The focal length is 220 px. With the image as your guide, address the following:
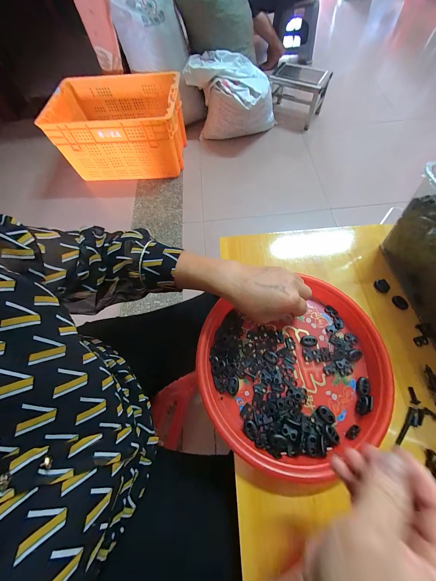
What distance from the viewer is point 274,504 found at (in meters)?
0.272

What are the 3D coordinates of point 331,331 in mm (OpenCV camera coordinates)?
(163, 54, 321)

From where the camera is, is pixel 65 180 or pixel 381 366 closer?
pixel 381 366

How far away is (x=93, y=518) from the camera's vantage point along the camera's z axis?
0.645 ft

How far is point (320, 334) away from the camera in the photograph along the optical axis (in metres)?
0.323

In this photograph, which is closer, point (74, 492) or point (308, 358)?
point (74, 492)

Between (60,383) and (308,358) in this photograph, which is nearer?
(60,383)

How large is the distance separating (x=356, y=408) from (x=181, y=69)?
1522 mm

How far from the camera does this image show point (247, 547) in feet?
0.829

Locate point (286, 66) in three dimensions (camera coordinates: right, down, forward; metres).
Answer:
(0.418, -1.360, 1.188)

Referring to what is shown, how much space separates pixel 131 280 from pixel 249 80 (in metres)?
1.278

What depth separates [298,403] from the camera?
0.968ft

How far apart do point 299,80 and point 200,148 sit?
2.278 feet

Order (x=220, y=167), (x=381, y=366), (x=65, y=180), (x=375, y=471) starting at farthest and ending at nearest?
(x=65, y=180) > (x=220, y=167) > (x=381, y=366) > (x=375, y=471)

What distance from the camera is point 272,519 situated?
0.266 m

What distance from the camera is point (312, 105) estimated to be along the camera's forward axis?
1210mm

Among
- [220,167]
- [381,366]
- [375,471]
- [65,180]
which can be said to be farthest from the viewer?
[65,180]

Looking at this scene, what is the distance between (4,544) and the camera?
157mm

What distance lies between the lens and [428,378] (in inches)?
11.59

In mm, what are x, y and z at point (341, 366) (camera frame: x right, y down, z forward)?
(165, 96, 303)

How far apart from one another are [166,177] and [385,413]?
1.244 m

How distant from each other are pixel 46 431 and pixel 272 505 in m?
0.245

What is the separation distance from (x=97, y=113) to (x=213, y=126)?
0.639 metres
